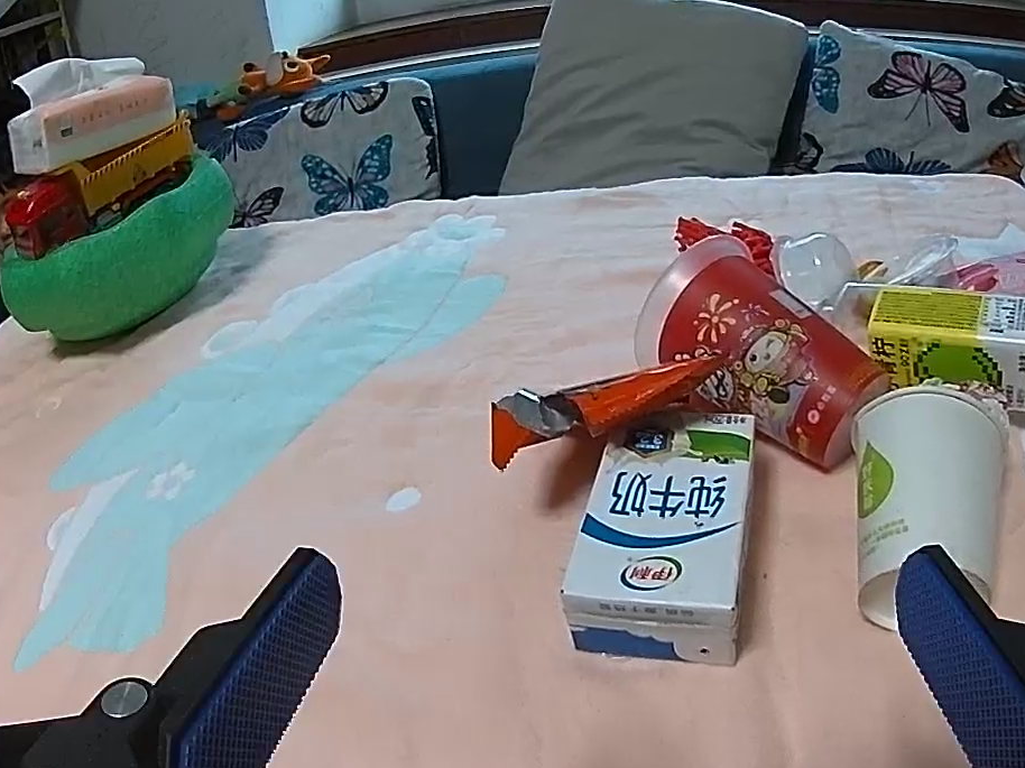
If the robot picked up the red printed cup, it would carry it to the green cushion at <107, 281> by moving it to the left in the frame.
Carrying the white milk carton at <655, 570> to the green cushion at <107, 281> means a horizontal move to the left in the frame.
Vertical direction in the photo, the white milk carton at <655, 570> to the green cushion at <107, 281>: up.
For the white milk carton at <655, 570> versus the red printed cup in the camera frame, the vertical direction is down.
